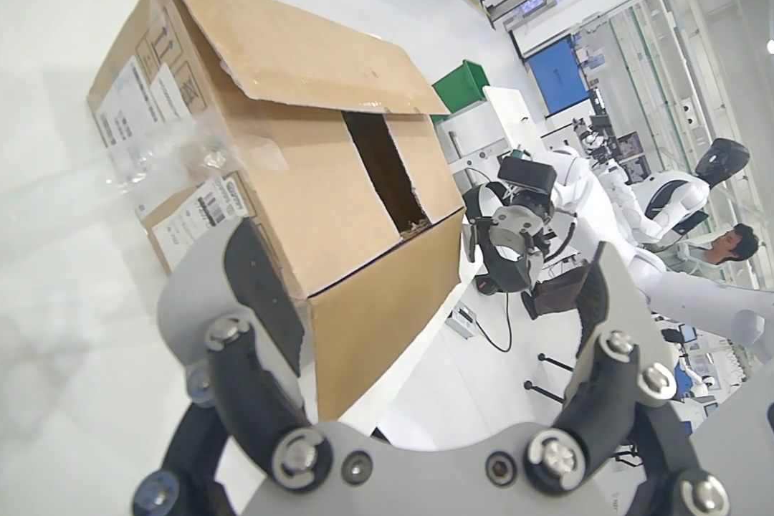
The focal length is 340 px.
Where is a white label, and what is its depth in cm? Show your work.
Position in the image: (165, 89)
Edge pixels: (157, 73), (177, 118)
Size in pixels = √((177 - 157)² + (118 - 73)²) = 49 px
True size ≈ 3.4 cm
Distance = focal length × true size / size in pixels = 340 × 3.4 / 49 = 23.6 cm
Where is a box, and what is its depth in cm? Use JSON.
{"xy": [308, 117], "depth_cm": 27.0}
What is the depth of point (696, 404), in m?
4.246
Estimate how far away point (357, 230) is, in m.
0.276
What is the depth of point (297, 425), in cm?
7.0
